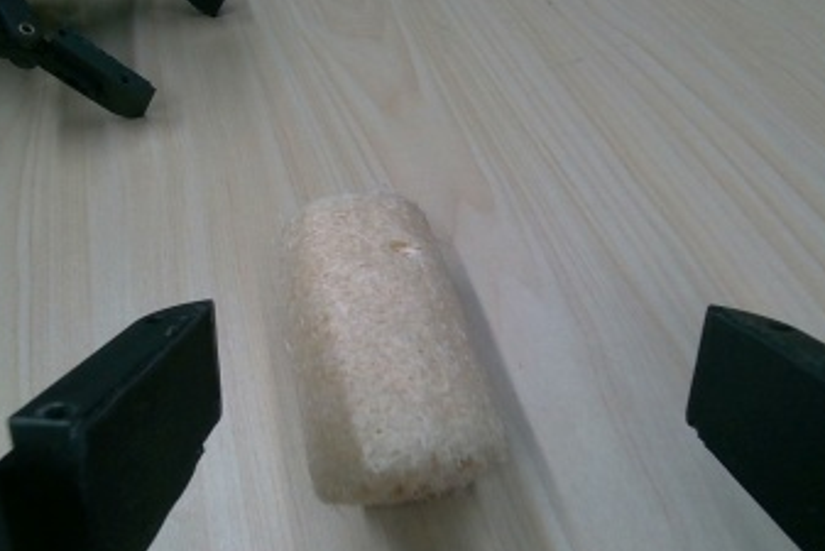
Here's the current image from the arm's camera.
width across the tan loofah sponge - 44 millimetres
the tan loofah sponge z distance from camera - 115 millimetres
